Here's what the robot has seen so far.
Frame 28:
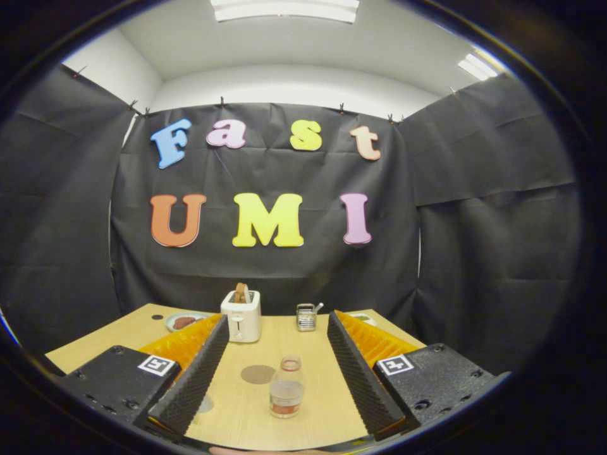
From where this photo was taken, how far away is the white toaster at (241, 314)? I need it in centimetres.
56.3 centimeters
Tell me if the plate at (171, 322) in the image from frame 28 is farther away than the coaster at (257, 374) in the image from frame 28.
Yes
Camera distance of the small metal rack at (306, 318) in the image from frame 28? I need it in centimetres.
70.6 centimeters
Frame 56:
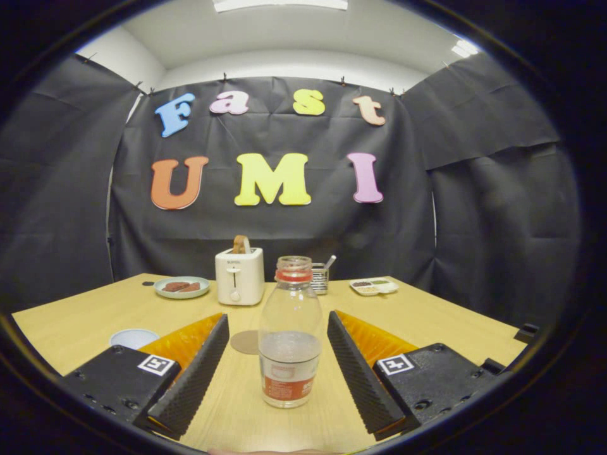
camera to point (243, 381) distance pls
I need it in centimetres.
20.9 centimeters
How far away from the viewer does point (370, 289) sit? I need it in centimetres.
60.9 centimeters
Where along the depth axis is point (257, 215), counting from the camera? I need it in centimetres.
87.7 centimeters
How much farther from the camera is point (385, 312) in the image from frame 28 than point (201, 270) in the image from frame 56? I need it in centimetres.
19.4 centimeters
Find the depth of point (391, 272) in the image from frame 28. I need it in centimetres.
104.7 centimeters
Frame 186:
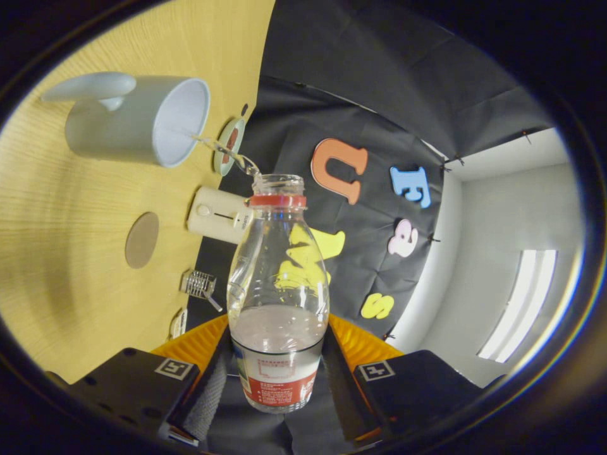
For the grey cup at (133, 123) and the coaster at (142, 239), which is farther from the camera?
The coaster
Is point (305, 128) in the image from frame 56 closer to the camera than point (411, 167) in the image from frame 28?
Yes
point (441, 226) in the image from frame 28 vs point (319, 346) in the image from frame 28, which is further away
Point (441, 226) in the image from frame 28
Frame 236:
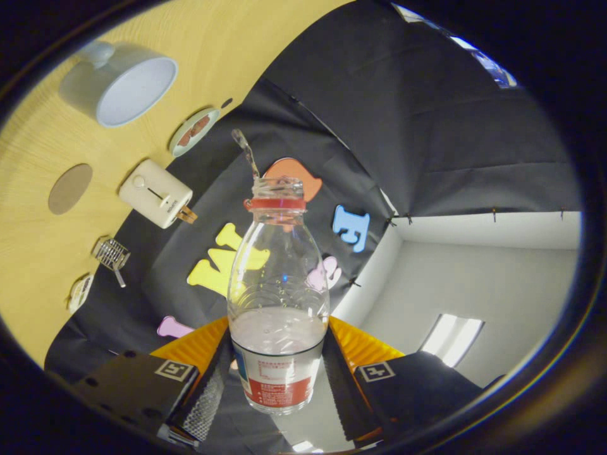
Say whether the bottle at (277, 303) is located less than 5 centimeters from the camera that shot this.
No
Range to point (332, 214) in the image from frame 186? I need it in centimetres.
96.3 centimeters
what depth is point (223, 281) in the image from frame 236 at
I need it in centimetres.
86.9 centimeters
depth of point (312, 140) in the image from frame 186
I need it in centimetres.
88.9 centimeters
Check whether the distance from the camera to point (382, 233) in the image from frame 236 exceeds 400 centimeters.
No
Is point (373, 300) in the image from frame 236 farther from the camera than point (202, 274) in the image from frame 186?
Yes
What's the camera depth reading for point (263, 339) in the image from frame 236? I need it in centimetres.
9.0 centimeters
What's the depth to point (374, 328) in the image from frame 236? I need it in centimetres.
159.3 centimeters
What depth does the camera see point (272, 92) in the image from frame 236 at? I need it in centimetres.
82.9 centimeters
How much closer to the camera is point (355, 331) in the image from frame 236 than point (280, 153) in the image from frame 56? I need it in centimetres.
83.4 centimeters
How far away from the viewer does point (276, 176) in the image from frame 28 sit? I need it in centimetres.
103.7 centimeters
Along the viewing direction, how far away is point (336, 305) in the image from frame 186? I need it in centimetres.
104.1 centimeters
